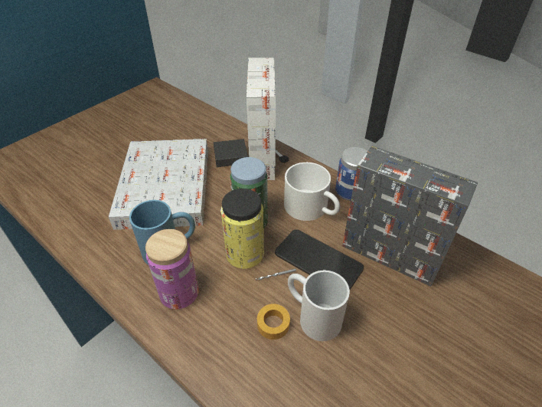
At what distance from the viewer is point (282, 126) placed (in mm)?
2628

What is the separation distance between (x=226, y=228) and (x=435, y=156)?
2020 millimetres

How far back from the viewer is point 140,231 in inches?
27.82

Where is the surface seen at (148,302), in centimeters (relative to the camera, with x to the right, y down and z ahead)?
(-21.0, 16.9, 72.4)

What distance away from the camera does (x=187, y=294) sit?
2.269 ft

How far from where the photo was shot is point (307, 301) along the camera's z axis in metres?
0.621

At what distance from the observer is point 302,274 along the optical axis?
76.4 cm

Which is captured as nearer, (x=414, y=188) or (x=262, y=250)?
(x=414, y=188)

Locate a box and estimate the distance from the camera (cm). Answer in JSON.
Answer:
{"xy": [262, 112], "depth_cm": 81.6}

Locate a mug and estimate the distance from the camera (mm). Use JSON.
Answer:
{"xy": [323, 295], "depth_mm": 699}

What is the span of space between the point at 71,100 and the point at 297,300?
31.92 inches

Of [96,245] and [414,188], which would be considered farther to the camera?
[96,245]

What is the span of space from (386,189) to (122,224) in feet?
1.665

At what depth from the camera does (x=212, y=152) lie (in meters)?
1.015

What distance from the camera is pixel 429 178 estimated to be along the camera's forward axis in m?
0.641

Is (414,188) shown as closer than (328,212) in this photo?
Yes

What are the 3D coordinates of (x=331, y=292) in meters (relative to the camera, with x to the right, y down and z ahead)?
(0.099, 0.145, 0.685)

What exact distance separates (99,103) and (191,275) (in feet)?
2.359

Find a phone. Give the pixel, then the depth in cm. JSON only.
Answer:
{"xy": [318, 257], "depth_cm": 78.1}

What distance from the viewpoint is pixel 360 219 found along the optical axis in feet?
2.414
